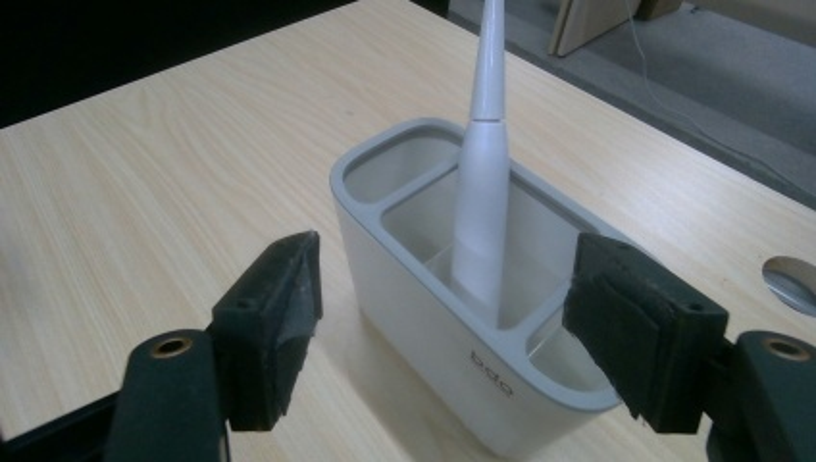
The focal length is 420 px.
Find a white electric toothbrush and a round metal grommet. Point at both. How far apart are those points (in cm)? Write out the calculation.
White electric toothbrush: pixel (482, 183), depth ≈ 18.5 cm
Round metal grommet: pixel (793, 283), depth ≈ 30.2 cm
Gap across the image ≈ 25.5 cm
Depth gap = 30.2 − 18.5 = 11.7 cm
Straight-line distance = √(gap across the image² + depth gap²) = √(25.5² + 11.7²) = 28.1 cm
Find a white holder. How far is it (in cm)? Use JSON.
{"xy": [414, 320], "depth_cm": 19.0}
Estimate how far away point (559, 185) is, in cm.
34.4
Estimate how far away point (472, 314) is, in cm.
14.8
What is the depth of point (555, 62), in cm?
151.8
